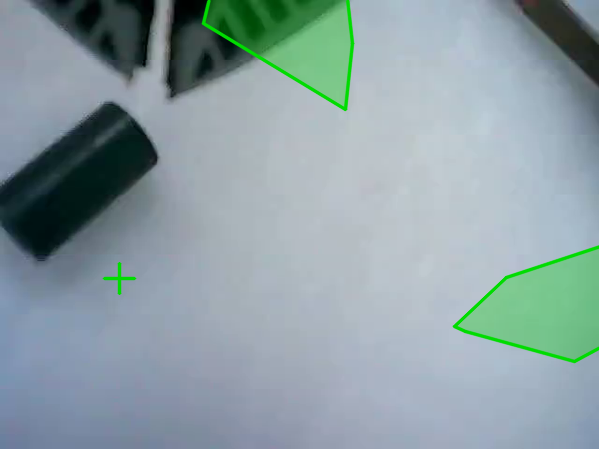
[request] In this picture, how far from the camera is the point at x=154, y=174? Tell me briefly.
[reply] It's about 25.5 centimetres away.
